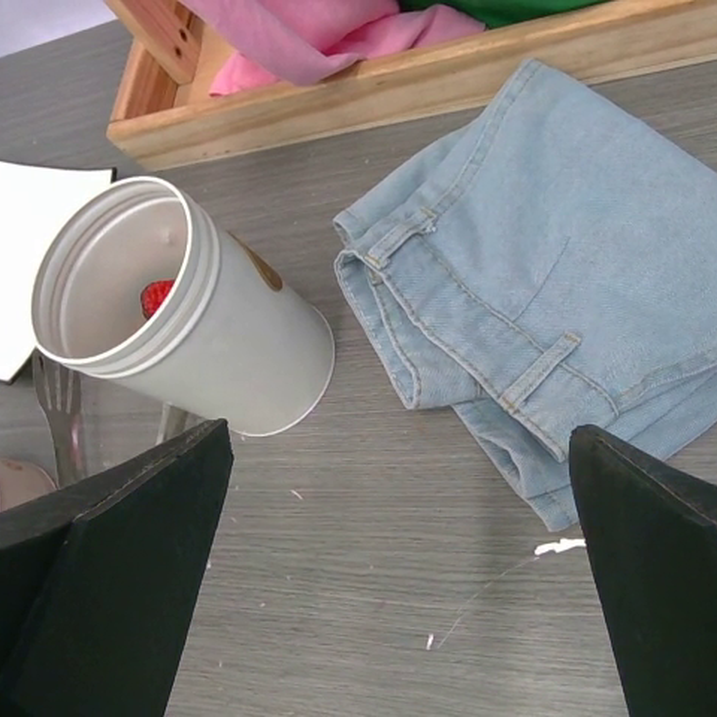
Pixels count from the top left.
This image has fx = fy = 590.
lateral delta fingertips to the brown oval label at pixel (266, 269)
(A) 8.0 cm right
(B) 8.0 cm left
B
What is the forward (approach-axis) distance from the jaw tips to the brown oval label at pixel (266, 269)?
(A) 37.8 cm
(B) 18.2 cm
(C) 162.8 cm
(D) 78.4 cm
B
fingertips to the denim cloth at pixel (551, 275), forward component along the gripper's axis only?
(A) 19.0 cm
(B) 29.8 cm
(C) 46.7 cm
A
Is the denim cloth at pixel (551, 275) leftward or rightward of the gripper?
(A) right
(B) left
A
